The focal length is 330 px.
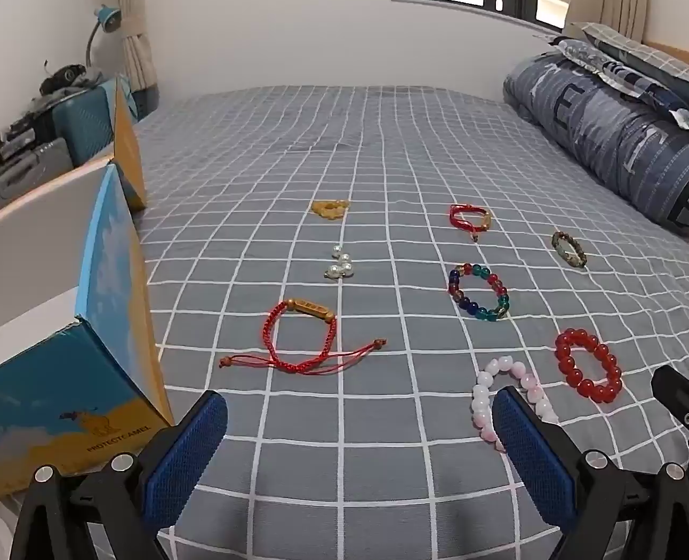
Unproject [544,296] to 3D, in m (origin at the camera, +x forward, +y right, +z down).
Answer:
(0.282, 0.197, 0.013)

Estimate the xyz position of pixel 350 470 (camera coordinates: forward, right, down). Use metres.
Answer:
(0.161, 0.003, 0.106)

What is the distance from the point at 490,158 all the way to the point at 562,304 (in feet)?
1.675

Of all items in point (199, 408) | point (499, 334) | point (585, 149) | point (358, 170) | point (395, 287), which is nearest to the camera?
point (199, 408)

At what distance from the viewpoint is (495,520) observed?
0.423 feet

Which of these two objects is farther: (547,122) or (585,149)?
(547,122)

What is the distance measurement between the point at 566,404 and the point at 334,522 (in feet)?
0.597

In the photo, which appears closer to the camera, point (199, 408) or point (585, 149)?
point (199, 408)

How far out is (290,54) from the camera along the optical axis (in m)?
1.012

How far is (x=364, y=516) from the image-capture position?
0.139 m

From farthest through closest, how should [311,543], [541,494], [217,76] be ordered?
[217,76]
[311,543]
[541,494]

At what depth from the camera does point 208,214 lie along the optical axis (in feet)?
1.340

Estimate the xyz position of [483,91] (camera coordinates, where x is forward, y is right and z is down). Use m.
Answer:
(1.055, 0.532, -0.756)

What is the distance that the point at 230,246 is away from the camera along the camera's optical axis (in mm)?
340

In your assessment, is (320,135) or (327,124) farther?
(327,124)

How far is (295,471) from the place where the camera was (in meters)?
0.160

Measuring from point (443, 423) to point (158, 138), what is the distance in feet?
3.413

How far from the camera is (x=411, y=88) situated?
3.451ft

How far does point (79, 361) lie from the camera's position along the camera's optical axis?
0.113 m

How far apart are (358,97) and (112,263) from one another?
40.92 inches

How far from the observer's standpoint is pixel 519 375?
0.208 m

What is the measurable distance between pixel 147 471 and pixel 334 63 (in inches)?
51.27

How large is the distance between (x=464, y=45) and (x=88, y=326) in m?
1.353
